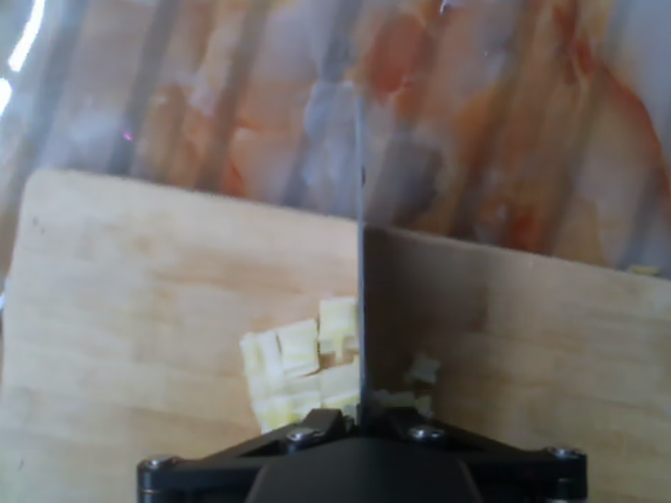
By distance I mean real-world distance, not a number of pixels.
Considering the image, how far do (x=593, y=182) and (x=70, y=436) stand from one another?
10.20 inches

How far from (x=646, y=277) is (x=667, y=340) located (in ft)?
0.095

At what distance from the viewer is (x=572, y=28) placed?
284 mm

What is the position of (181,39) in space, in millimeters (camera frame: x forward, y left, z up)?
(294, 70, 97)

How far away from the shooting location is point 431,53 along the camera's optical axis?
288 millimetres

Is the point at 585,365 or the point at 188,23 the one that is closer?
the point at 585,365

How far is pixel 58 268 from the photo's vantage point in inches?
11.12

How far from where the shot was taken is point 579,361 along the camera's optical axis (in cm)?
27.3

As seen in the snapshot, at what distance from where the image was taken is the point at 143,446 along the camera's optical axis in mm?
283

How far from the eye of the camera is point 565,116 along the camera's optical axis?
28.5 centimetres

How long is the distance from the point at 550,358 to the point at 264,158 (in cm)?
15.7

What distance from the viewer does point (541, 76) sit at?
28.5 cm

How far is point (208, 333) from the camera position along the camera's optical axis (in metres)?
0.280

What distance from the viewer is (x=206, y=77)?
11.56 inches

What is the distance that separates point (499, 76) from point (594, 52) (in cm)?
4.5

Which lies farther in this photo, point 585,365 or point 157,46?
point 157,46

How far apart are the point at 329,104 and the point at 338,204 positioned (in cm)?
4.6

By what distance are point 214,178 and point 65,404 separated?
0.386ft

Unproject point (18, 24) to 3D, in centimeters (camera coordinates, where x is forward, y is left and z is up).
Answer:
(29.7, 14.3, 10.3)

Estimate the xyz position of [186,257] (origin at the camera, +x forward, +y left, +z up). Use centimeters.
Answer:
(28.0, 6.4, -0.3)
